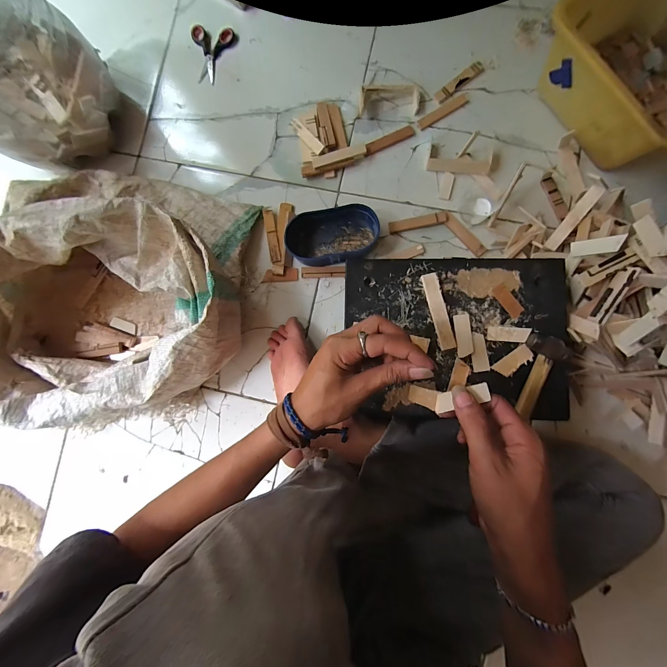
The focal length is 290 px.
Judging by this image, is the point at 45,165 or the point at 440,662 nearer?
the point at 440,662

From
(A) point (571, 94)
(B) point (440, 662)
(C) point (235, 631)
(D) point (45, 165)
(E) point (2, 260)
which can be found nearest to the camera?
(C) point (235, 631)

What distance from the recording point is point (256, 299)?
0.532m

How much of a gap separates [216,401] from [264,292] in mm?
214

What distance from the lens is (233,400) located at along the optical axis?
528mm

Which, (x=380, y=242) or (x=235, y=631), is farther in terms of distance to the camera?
(x=380, y=242)

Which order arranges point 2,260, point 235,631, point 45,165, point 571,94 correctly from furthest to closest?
1. point 45,165
2. point 571,94
3. point 2,260
4. point 235,631

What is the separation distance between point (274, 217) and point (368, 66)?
13.07 inches

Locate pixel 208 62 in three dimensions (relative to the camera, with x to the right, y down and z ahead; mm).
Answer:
(-239, -519, 560)

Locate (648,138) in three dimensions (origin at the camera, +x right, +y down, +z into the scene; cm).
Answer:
(42.4, -26.2, 39.3)

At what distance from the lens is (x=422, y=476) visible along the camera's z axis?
1.368 ft

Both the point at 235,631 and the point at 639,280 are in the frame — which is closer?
the point at 235,631

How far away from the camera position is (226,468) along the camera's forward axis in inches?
10.89

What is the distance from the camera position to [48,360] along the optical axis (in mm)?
491

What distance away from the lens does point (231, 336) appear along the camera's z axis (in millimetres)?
492

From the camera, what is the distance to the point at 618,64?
19.36 inches

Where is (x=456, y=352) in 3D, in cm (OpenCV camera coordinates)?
(15.6, 2.4, 37.0)

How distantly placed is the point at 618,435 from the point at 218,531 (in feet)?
2.017

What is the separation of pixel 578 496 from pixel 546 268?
296 mm

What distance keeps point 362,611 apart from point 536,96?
0.805m

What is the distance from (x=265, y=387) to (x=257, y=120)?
1.638ft

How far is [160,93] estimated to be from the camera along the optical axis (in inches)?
22.21

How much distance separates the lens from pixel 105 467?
532 millimetres
